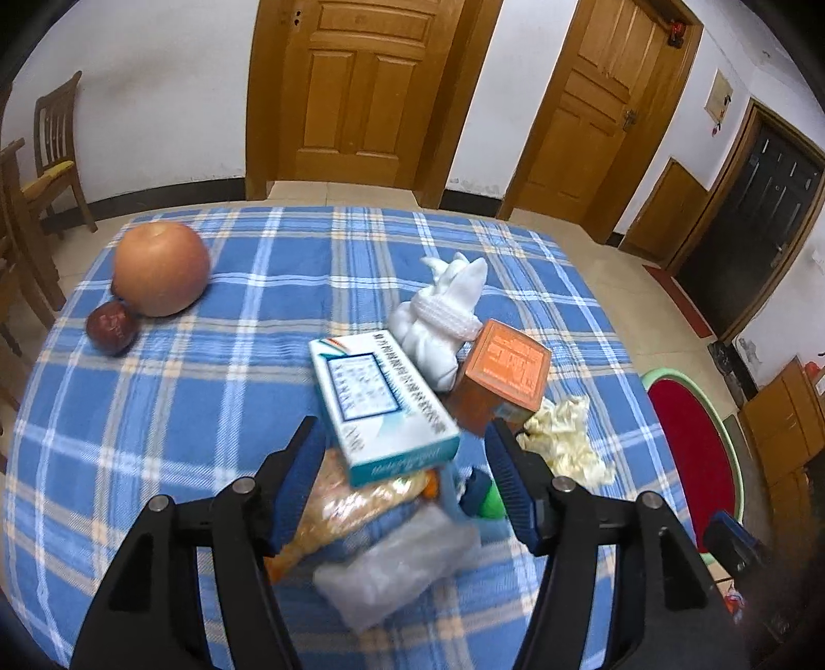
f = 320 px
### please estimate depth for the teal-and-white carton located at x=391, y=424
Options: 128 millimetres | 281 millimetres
128 millimetres

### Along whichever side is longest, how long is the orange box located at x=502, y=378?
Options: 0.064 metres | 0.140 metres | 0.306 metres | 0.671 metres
0.064 metres

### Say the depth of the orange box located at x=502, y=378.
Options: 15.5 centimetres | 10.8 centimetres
15.5 centimetres

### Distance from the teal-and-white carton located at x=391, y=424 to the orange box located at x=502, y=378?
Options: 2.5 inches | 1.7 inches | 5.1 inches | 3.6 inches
2.5 inches

